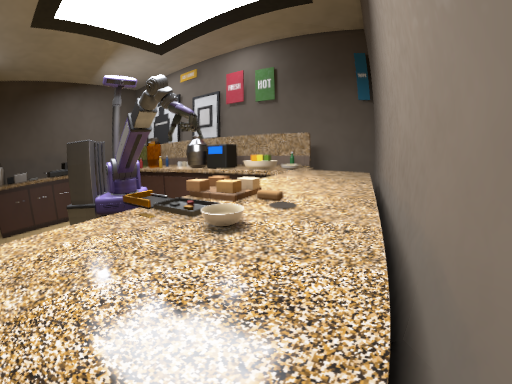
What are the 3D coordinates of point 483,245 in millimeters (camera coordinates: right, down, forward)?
(242, 57, 135)

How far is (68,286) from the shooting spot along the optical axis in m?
0.240

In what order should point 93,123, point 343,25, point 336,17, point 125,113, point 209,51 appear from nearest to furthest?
point 336,17, point 343,25, point 209,51, point 93,123, point 125,113

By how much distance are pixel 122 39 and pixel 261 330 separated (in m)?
2.514

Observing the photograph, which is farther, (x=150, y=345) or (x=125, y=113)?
(x=125, y=113)

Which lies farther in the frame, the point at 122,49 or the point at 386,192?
the point at 122,49

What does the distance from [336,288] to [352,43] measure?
3.682 metres

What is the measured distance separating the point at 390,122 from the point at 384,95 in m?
0.347

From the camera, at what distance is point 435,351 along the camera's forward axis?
166 mm

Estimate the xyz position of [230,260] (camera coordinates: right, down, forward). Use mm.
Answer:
(-47, 127, 388)

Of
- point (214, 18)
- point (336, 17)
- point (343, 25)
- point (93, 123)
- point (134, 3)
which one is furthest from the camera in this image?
point (93, 123)

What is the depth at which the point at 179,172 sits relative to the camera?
328.4cm

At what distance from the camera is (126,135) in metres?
0.780

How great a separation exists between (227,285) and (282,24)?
3652 millimetres

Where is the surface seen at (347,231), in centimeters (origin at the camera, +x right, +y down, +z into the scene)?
(23.4, 10.1, 51.7)

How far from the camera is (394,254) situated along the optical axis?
67.8 centimetres

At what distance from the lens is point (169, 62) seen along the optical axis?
3.853m

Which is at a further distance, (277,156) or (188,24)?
(277,156)

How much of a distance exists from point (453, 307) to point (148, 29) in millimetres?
2461

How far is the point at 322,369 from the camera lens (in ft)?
0.494

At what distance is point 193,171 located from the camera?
121.08 inches

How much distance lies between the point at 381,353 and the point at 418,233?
370mm

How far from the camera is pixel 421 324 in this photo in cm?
25.3
